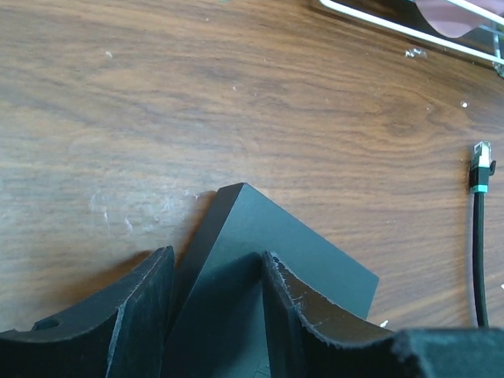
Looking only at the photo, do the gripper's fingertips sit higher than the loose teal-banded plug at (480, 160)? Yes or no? No.
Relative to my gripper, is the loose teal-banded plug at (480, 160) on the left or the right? right
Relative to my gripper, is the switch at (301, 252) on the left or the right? right
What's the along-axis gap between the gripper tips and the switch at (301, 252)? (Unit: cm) 0.8 centimetres or so.
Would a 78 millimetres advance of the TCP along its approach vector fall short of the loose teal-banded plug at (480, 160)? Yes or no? yes
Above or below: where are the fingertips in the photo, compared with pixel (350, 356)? The fingertips appear above pixel (350, 356) in the photo.
